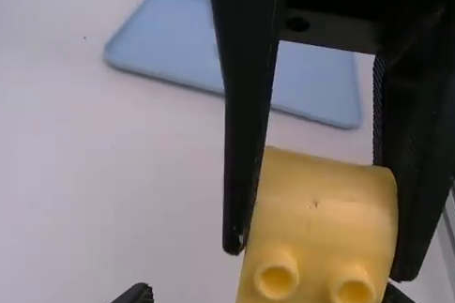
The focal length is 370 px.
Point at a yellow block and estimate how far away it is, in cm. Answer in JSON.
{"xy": [321, 249], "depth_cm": 7.7}
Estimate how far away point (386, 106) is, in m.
0.109
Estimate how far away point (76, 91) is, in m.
0.452
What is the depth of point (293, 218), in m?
0.078
